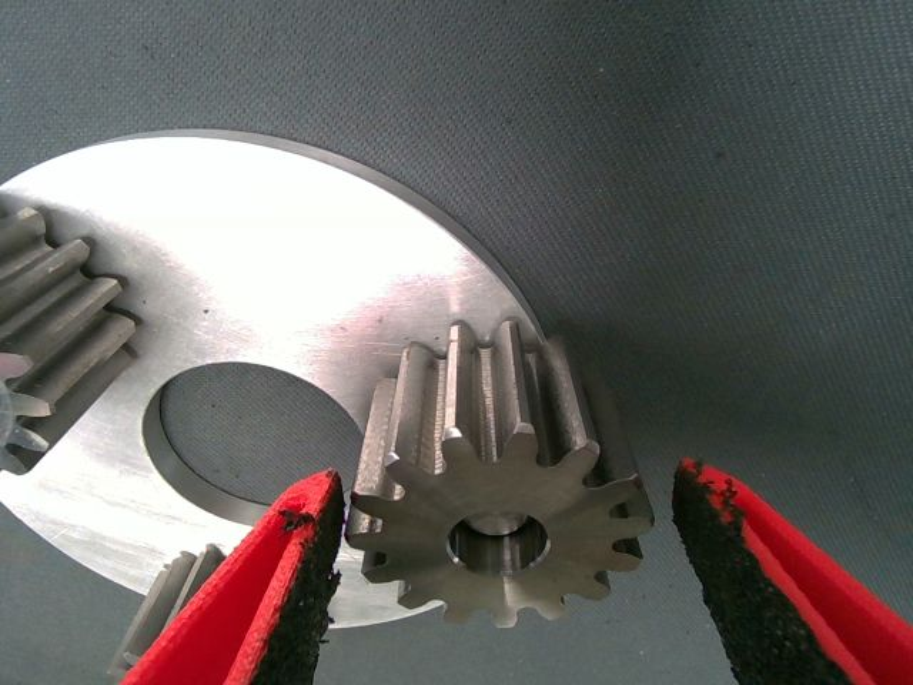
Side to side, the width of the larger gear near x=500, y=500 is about 46 mm.
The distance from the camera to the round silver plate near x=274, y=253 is 99 mm.
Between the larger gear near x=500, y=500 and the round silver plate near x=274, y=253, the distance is 59 mm.
